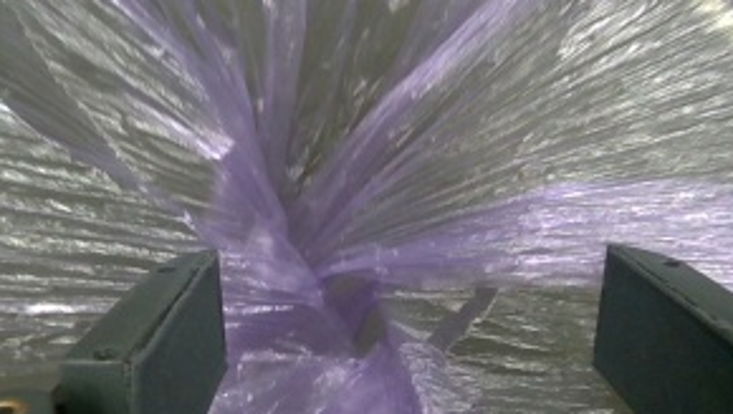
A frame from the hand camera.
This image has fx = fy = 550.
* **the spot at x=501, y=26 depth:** 15.1 centimeters.
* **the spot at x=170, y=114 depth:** 11.4 centimeters.
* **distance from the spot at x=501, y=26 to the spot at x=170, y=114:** 9.0 centimeters.
